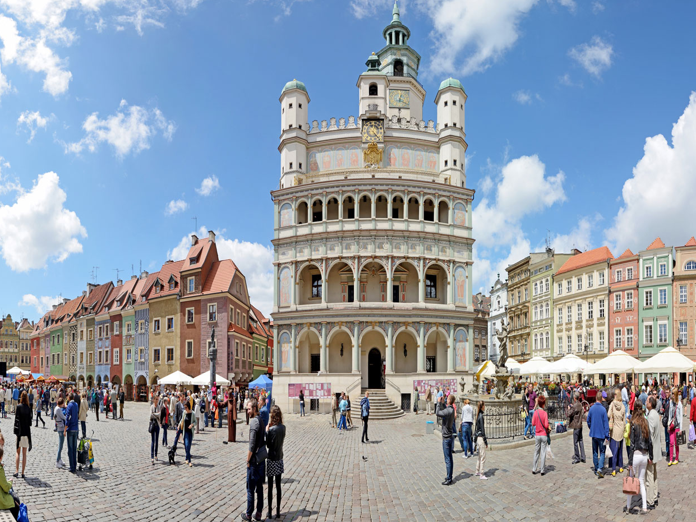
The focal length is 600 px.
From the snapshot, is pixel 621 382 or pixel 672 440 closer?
pixel 672 440

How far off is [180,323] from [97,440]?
30926mm

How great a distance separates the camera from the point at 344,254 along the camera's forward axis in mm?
41699

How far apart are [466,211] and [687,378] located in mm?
24439

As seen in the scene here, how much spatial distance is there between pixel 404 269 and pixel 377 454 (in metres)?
25.0

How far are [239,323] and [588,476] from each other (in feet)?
145

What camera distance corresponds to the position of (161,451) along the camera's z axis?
1892 cm

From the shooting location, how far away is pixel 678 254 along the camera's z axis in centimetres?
5363

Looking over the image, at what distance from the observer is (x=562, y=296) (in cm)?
6443

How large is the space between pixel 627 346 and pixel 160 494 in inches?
2114

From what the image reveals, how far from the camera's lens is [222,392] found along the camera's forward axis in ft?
118

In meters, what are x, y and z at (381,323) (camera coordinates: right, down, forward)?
(2.33, 4.29, 41.00)

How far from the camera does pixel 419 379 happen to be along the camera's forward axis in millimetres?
40503

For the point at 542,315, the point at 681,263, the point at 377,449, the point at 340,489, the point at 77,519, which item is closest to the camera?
the point at 77,519

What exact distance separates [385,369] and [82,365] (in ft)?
138

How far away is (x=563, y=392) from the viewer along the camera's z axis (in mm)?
31736

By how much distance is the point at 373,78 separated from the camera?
4503cm

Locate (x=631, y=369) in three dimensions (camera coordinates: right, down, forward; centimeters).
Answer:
(1232, 473, 2571)

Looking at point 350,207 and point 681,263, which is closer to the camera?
point 350,207

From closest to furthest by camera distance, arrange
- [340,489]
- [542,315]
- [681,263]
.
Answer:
1. [340,489]
2. [681,263]
3. [542,315]

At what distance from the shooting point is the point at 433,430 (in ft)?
85.4

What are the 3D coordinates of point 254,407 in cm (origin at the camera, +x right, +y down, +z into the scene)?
(-239, 374, 1524)

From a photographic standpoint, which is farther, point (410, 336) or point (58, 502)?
point (410, 336)
